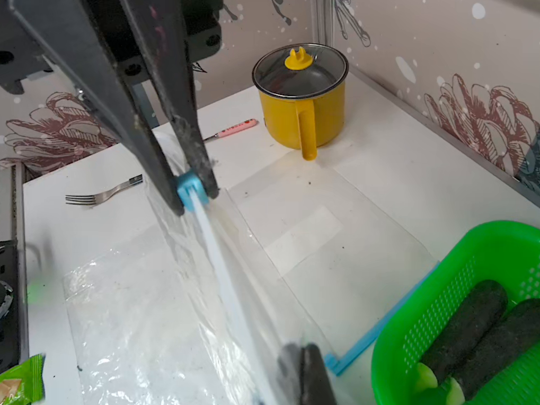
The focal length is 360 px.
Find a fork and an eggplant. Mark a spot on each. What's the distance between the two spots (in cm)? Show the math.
Fork: pixel (77, 199), depth ≈ 63.0 cm
Eggplant: pixel (484, 305), depth ≈ 41.0 cm
Gap in the image plane ≈ 61.1 cm
Depth gap = 63.0 - 41.0 = 22.0 cm
Distance = sqrt(gap in the image plane^2 + depth gap^2) = sqrt(61.1^2 + 22.0^2) = 64.9 cm
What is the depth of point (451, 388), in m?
0.373
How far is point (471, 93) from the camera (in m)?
0.632
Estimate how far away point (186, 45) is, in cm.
12.7
